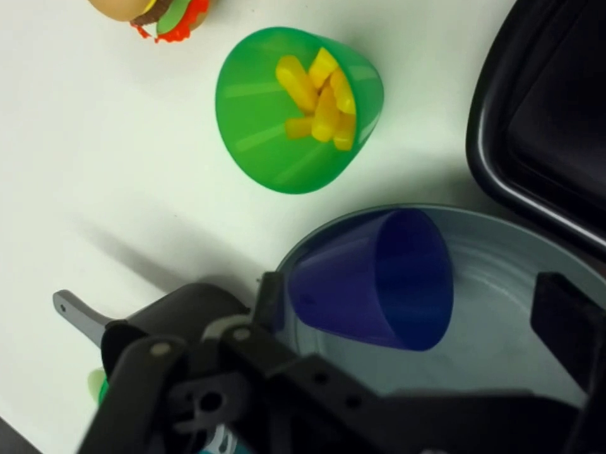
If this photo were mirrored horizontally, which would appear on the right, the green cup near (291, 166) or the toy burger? The toy burger
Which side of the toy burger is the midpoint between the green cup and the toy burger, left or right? Right
